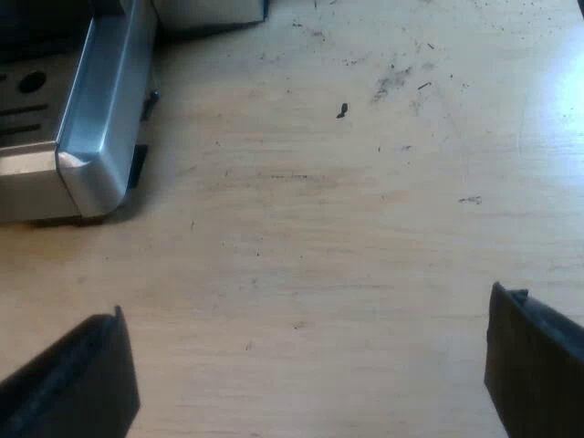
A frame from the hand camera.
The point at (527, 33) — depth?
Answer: 37.0 cm
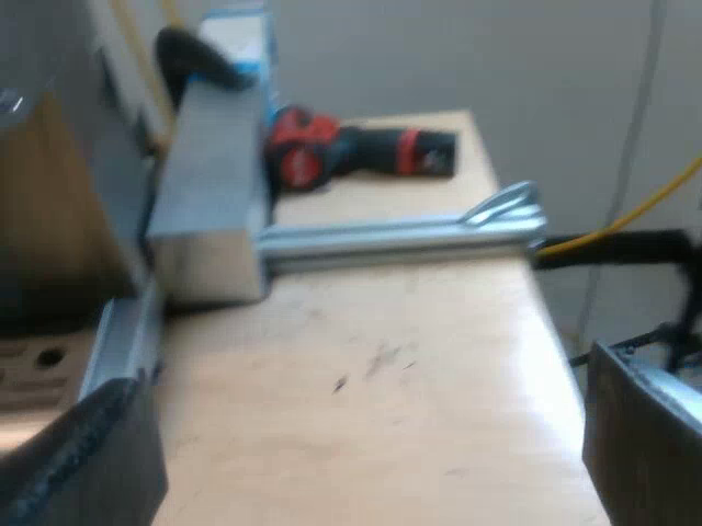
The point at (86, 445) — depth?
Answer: 8.3 cm
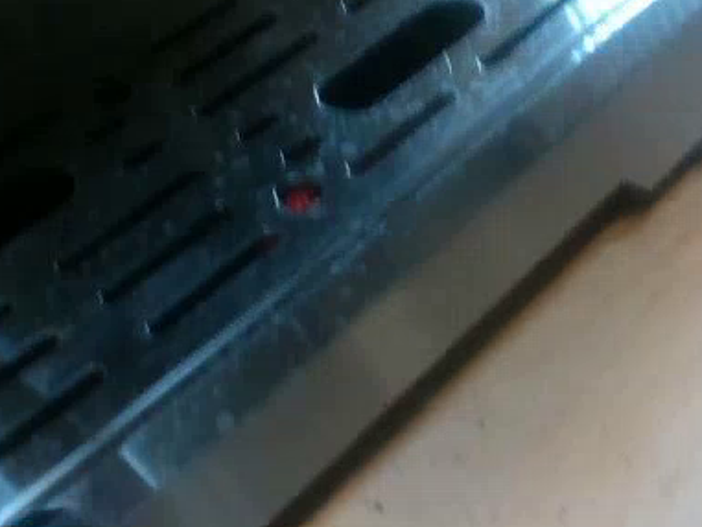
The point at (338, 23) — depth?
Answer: 30.6 cm
